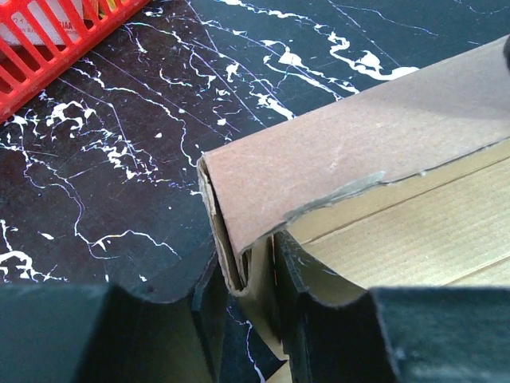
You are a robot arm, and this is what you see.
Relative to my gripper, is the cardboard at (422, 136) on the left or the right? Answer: right
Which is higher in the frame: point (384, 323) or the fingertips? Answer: the fingertips
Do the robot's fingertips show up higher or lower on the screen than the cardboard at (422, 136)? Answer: lower
